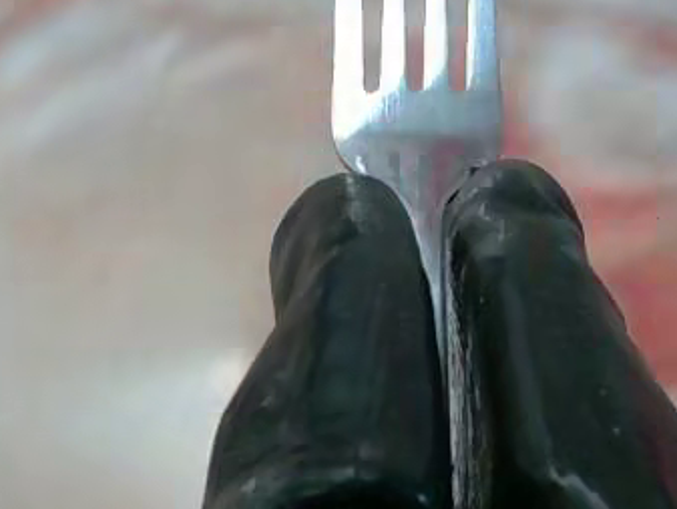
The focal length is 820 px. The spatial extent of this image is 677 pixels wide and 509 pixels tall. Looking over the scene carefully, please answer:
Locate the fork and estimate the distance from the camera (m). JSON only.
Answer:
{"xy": [424, 135], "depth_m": 0.110}

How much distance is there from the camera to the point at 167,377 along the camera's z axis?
186mm

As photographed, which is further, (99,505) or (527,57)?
(527,57)

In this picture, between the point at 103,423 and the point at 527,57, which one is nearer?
the point at 103,423

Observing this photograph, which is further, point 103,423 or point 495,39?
point 103,423

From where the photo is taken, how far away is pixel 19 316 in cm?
19.9

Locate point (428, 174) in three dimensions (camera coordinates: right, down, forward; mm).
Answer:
(12, -10, 108)

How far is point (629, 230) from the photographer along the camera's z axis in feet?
0.748

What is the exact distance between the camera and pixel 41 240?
0.719ft

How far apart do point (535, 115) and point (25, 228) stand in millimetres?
159

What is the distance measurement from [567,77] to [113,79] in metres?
0.154

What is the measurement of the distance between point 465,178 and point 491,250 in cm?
2.8

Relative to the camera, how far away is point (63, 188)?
0.235 meters

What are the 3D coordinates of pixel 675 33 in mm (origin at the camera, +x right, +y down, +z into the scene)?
(130, -85, 310)

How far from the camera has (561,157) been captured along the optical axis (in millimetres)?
251

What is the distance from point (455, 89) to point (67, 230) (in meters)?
0.141

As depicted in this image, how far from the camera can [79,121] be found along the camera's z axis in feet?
0.848

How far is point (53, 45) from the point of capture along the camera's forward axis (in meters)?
0.290
